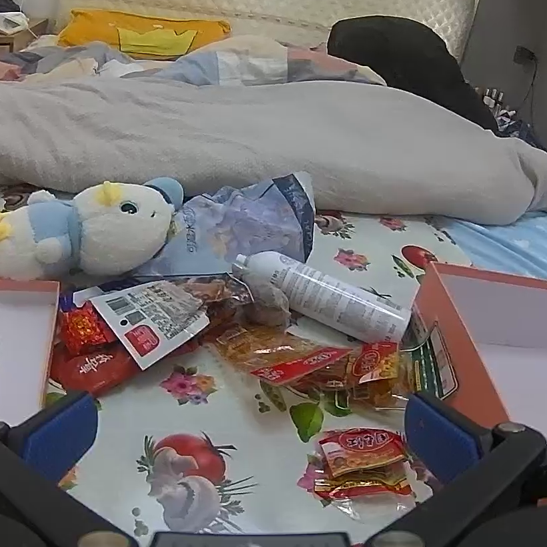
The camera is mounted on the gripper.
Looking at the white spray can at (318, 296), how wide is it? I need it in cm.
Around 5.4cm, I'd say.
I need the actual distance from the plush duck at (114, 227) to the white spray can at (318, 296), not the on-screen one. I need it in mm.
The distance is about 255mm.
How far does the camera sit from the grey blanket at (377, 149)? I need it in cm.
The grey blanket at (377, 149) sits about 93.7cm away.
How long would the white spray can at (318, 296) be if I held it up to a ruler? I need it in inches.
I'd say 9.1in.
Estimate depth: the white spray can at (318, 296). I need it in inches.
The white spray can at (318, 296) sits about 23.6in away.
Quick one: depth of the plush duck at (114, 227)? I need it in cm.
Around 55.3cm.
